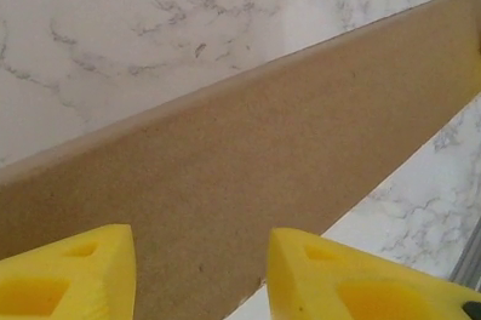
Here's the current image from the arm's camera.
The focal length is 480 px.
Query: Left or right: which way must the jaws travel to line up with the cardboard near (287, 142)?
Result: Right.
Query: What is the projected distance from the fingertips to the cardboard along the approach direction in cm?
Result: 6 cm.
